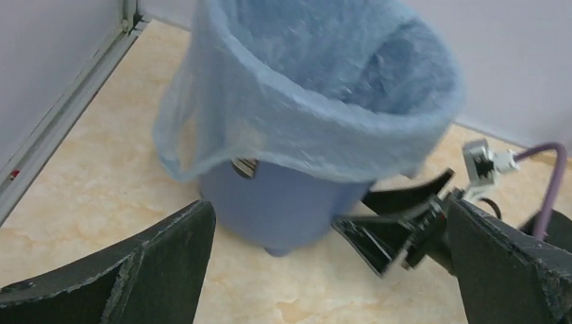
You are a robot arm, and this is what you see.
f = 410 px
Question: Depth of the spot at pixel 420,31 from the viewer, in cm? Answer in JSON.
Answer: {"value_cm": 40.5}

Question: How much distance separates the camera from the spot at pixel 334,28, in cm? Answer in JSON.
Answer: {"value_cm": 43.8}

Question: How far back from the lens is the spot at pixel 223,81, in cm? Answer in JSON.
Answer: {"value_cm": 31.6}

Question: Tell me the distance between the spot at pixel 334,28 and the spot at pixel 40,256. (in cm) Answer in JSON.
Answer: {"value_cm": 39.0}

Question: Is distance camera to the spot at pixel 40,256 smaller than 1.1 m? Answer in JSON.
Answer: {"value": true}

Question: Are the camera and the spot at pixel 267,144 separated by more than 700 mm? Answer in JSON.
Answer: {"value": false}

